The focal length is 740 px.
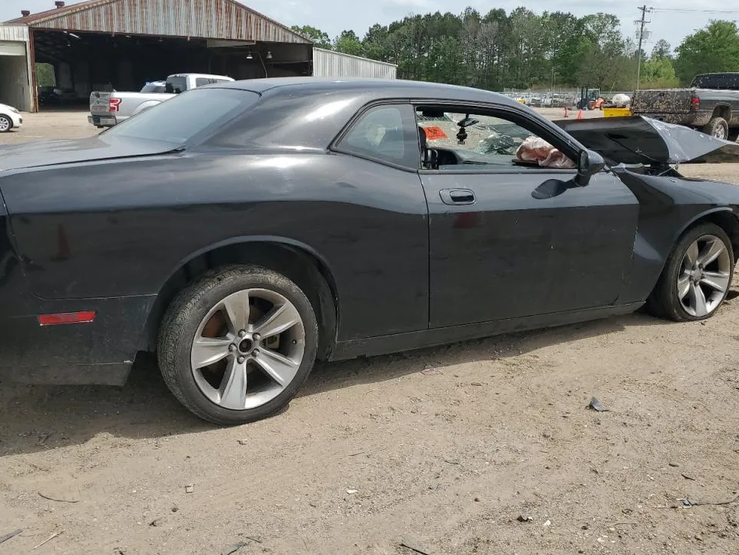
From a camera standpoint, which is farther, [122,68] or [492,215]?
[122,68]

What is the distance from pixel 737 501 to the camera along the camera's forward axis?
3011 millimetres

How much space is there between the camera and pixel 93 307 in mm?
3050

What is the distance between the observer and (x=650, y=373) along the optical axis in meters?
4.33

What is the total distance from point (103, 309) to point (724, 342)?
12.7 feet

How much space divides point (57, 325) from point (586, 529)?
222 centimetres

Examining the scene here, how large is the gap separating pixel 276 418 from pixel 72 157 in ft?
5.01

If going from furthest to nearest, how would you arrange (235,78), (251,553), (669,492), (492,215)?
(235,78) > (492,215) > (669,492) > (251,553)

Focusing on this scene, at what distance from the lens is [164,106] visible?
4.25 meters

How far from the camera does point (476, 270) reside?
3.98 meters

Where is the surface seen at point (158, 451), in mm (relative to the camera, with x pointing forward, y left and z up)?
(3235, 923, -762)

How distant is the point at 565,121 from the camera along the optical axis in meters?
5.96

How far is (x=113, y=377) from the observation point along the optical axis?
321cm

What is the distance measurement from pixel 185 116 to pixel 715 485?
9.86 feet

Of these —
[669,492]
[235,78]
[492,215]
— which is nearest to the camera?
[669,492]

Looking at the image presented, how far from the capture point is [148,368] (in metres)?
4.08

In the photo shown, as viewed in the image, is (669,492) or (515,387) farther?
(515,387)

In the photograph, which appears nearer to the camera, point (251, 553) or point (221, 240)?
point (251, 553)

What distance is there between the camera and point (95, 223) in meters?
2.97

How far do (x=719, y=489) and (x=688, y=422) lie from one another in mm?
663

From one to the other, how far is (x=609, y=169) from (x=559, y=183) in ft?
2.27

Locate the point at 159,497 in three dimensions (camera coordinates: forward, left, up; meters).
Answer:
(2.90, 0.82, -0.86)

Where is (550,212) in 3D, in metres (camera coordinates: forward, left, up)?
(4.22, -1.02, 0.37)
